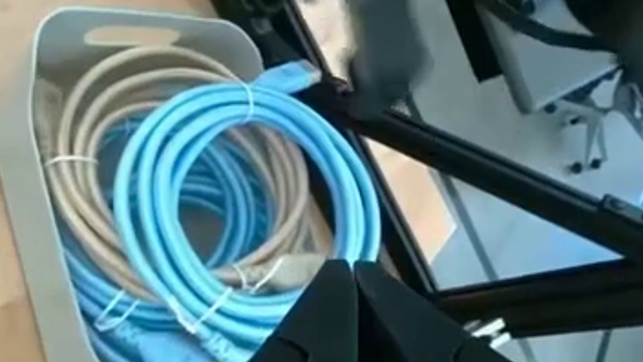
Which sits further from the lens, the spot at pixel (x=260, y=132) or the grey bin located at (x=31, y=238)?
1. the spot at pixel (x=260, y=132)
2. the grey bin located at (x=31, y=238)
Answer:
1. the spot at pixel (x=260, y=132)
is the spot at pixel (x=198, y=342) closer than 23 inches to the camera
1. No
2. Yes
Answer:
2. Yes
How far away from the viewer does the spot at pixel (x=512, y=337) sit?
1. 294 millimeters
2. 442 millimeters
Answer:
2. 442 millimeters
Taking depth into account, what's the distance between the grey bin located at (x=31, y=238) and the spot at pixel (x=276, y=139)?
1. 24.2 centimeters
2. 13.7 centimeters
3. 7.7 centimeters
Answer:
2. 13.7 centimeters
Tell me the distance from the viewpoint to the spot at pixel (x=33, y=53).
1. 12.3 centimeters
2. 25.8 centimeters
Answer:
2. 25.8 centimeters
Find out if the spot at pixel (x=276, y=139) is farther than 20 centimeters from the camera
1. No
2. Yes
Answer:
2. Yes
